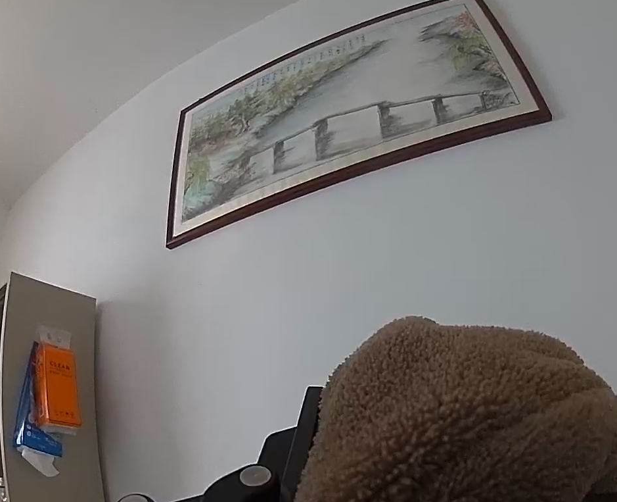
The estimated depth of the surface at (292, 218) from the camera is 114.0 cm.
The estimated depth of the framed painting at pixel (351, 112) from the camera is 119.4 cm.
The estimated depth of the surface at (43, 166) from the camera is 228.4 cm.
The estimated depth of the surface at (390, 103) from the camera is 114.1 cm.
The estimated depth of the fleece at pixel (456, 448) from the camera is 5.1 cm.
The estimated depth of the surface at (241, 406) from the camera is 99.5 cm.
